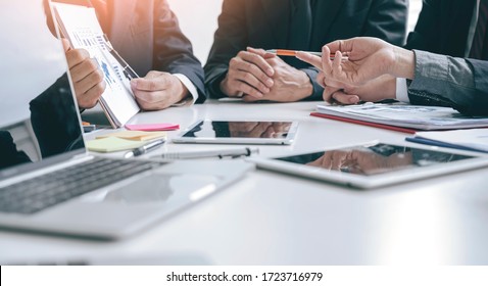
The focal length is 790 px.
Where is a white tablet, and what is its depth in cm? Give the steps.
Position in the image: (239, 133)
Edges: (173, 139), (296, 131)
Apparent span = sqrt((296 - 173)**2 + (139 - 131)**2) = 123 px
Real span ~ 22.5 cm
Depth = focal length * real span / apparent span = 790 * 22.5 / 123 = 144.5 cm
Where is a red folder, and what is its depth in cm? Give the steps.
Position in the image: (364, 123)
Edges: (310, 113), (416, 131)
Apparent span = sqrt((416 - 310)**2 + (131 - 113)**2) = 108 px
Real span ~ 19.8 cm
Depth = focal length * real span / apparent span = 790 * 19.8 / 108 = 144.8 cm
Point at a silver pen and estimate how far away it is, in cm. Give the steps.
Position in the image: (211, 154)
Edges: (162, 156), (258, 151)
Apparent span = sqrt((258 - 162)**2 + (156 - 151)**2) = 96 px
Real span ~ 15.0 cm
Depth = focal length * real span / apparent span = 790 * 15.0 / 96 = 123.4 cm
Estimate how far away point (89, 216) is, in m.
0.937
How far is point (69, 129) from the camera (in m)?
1.219
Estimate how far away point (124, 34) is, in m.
2.182
